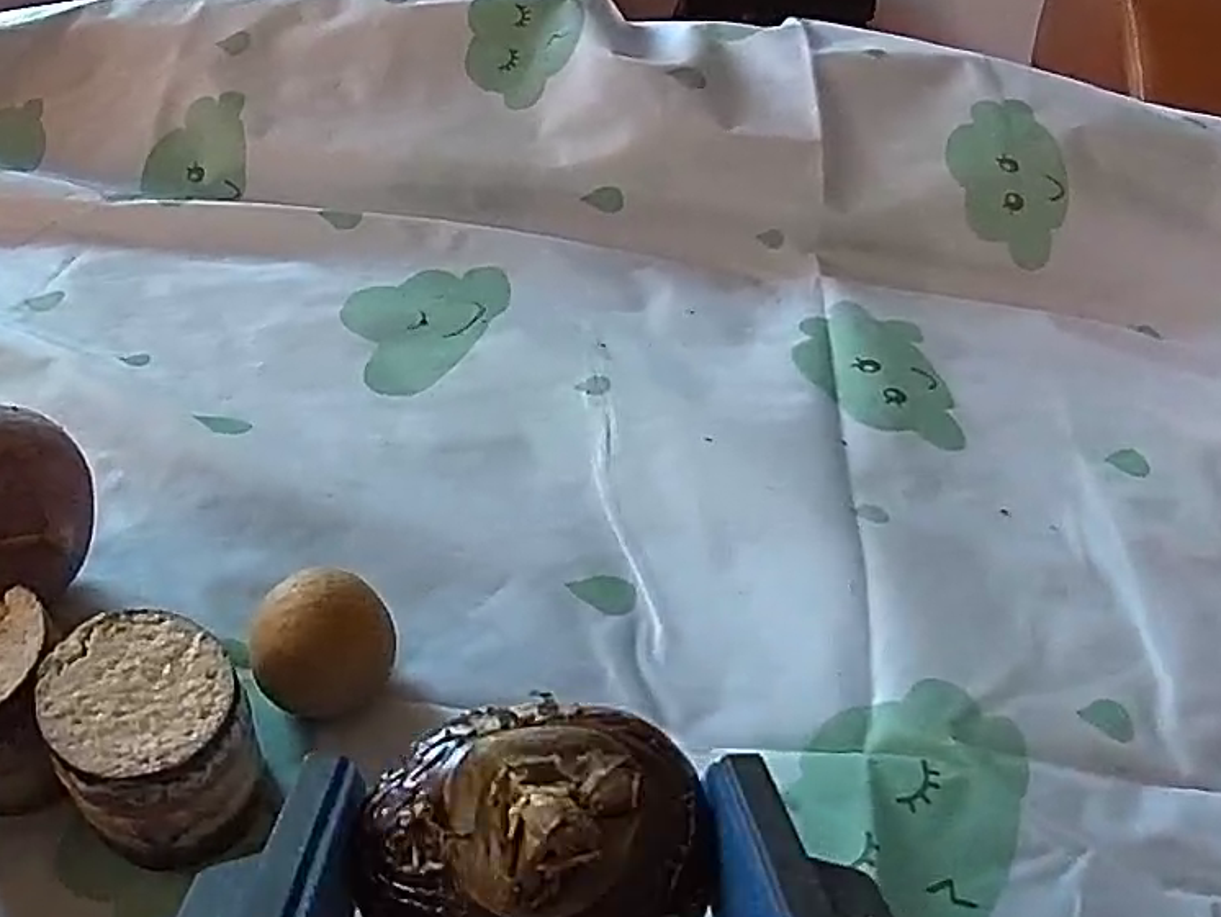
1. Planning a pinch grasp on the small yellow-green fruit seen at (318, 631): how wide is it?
Looks like 1.0 inches.
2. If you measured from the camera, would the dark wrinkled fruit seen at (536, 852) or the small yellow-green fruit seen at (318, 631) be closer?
The dark wrinkled fruit.
